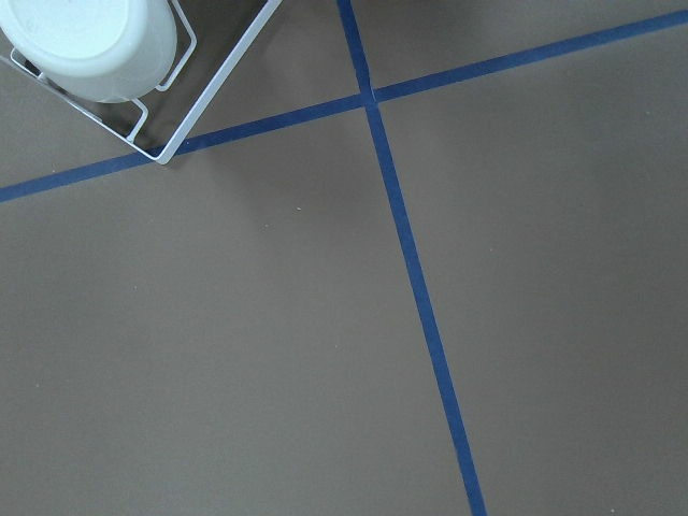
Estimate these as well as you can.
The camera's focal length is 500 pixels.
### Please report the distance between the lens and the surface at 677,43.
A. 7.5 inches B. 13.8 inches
B

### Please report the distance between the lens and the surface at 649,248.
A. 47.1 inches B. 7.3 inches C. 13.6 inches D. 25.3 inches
C

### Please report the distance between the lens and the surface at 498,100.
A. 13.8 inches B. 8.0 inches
A

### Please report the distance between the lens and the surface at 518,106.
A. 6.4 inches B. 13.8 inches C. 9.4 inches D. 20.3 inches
B

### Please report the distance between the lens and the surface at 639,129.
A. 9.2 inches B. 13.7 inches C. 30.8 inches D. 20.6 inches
B

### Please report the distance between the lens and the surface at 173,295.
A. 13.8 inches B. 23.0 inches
A

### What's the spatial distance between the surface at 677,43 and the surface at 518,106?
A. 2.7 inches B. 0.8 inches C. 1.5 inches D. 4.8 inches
D

